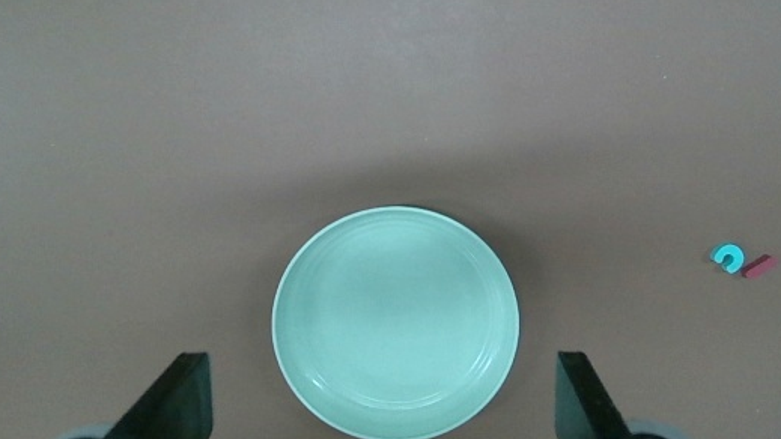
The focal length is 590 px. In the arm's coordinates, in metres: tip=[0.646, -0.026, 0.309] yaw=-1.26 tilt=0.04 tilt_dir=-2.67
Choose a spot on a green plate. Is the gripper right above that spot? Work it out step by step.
Green plate: at (395, 307)
Where the gripper would land: (406, 172)
Gap right in the image ≈ -0.013 m
Gap up in the image ≈ -0.111 m
Image right, in the arm's axes = (cos(yaw), sin(yaw)) = (cos(-1.26), sin(-1.26)) = (0.306, -0.952)
Image up, in the arm's axes = (-sin(yaw), cos(yaw)) = (0.952, 0.306)
Move = gap right × image right + gap up × image up = -0.013 × (0.306, -0.952) + (-0.111) × (0.952, 0.306) = (-0.110, -0.022) m
Target = tip + move = (0.646, -0.026) + (-0.110, -0.022) = (0.536, -0.048) m
Distance to move = √((-0.110)² + (-0.022)²) = 0.112 m
Lined up (within 0.02 m)? 0.112 ≥ 0.02, so no
